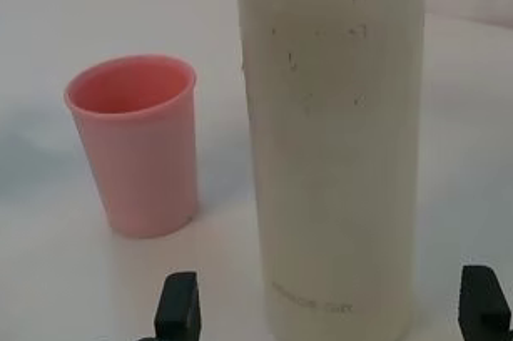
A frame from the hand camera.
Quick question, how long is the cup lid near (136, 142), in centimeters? Around 10.1 cm, longest side.
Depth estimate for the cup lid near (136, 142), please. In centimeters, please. About 32.4 cm from the camera.
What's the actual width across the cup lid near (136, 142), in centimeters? It's about 5.6 cm across.
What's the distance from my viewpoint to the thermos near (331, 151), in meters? It's roughly 0.232 m from the lens.
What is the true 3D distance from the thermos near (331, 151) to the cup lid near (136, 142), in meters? That's roughly 0.131 m.
